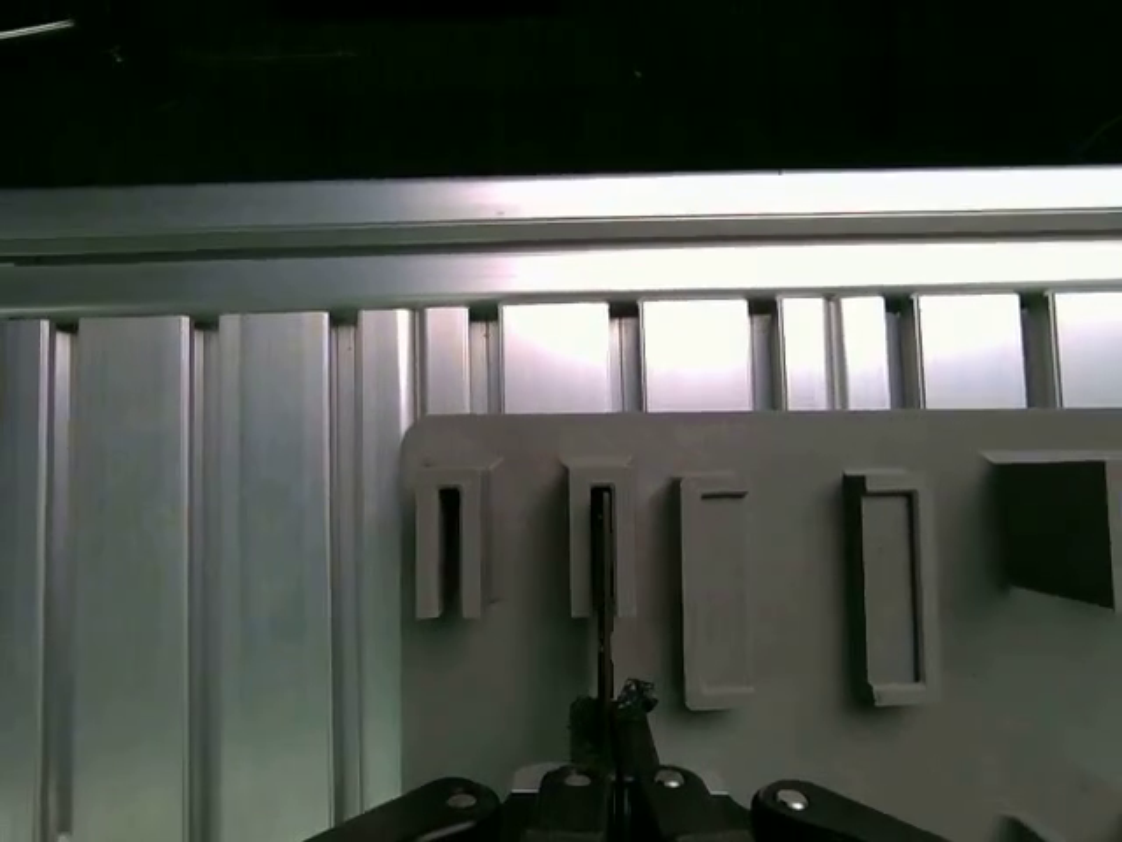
The camera's distance to the grey holder block near (889, 530) comes out to 177 mm.
The overall length of the grey holder block near (889, 530) works out to 59 mm.
The camera's distance to the grey holder tray near (870, 600) comes out to 176 mm.
